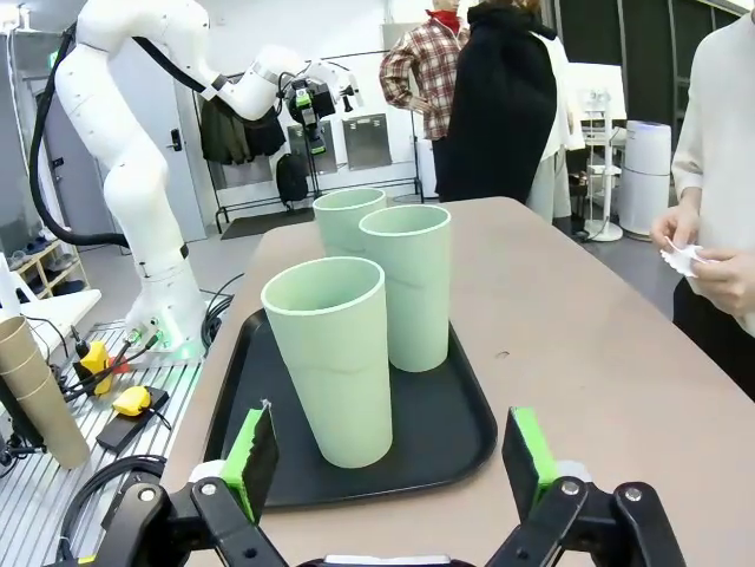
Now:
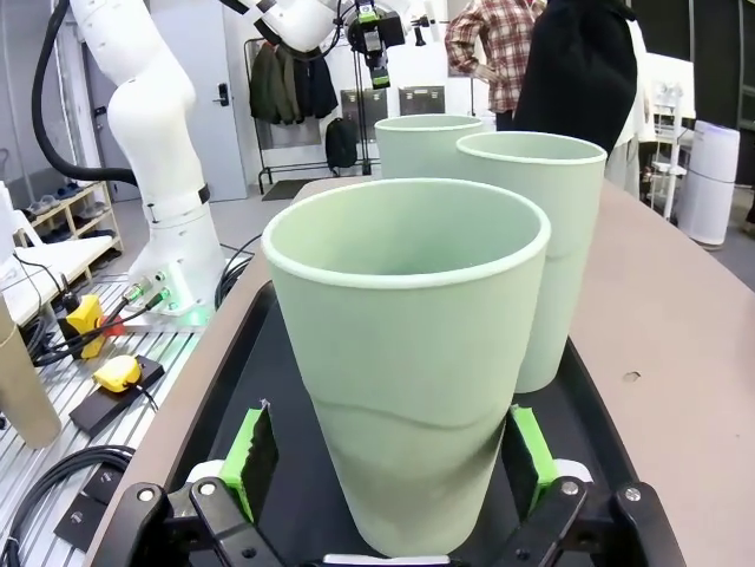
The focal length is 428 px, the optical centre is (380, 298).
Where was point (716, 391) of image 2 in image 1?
[570, 359]
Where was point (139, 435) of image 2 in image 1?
[159, 445]
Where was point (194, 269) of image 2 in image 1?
[181, 313]
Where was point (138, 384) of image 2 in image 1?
[150, 407]
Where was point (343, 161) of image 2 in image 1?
[295, 194]
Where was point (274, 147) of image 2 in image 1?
[227, 186]
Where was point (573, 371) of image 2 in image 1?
[456, 354]
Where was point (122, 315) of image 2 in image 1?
[126, 356]
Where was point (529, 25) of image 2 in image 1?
[456, 55]
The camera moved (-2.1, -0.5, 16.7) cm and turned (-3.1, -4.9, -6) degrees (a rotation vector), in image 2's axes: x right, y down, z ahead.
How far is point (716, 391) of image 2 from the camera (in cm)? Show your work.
Match in image 1: (570, 359)
Lens distortion: too large to triangulate
Depth by eye ≈ 24.9 cm
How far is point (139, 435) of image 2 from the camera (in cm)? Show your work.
Match in image 1: (159, 445)
Lens distortion: too large to triangulate
Depth by eye ≈ 44.5 cm
